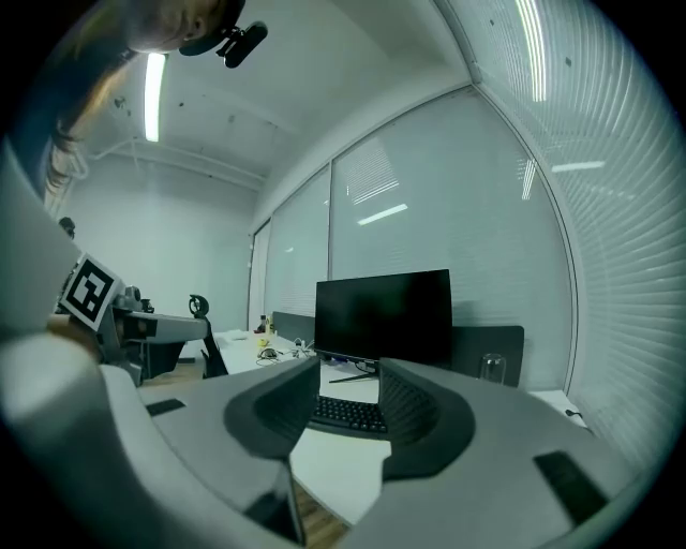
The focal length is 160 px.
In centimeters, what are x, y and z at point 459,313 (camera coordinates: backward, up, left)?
(-56.3, -15.2, -45.8)

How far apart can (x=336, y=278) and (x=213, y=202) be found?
295.6cm

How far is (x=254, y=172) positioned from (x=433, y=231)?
11.310ft

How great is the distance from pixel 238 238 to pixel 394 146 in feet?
9.300

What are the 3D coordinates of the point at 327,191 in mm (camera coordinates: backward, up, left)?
(-1276, 714, 147)

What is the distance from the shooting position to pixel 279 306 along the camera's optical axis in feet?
5.301

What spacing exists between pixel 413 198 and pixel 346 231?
470mm

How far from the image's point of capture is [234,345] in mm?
1052

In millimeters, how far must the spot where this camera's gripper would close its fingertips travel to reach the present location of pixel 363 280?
588

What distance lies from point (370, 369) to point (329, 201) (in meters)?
1.193

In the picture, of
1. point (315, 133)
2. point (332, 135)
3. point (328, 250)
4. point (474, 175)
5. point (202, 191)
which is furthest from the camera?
point (202, 191)

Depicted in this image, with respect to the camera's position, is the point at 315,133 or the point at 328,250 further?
the point at 315,133

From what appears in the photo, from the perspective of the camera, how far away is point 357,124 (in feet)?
3.616

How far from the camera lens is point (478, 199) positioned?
0.537 metres

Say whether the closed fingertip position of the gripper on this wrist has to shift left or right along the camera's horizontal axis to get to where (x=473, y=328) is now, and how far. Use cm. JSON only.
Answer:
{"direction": "right", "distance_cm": 46.2}

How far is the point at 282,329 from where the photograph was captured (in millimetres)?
1438

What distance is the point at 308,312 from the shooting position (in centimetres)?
124.3

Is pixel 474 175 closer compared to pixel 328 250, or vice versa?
pixel 474 175

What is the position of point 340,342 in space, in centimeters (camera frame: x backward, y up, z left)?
(-68.8, -29.6, 2.0)

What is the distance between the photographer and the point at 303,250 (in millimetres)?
1392

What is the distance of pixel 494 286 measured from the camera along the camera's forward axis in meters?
0.481

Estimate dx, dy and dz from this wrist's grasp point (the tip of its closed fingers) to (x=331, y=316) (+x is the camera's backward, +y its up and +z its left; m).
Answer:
(-0.632, -0.138, 0.054)

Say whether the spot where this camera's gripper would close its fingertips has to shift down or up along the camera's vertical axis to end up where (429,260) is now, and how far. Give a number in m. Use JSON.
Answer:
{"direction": "up", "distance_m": 0.124}

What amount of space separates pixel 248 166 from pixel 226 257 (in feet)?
5.813

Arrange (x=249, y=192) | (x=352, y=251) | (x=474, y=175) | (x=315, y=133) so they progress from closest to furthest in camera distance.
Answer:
(x=474, y=175) → (x=352, y=251) → (x=315, y=133) → (x=249, y=192)

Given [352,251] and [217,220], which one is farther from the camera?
[217,220]

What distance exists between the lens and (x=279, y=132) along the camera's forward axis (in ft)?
6.315
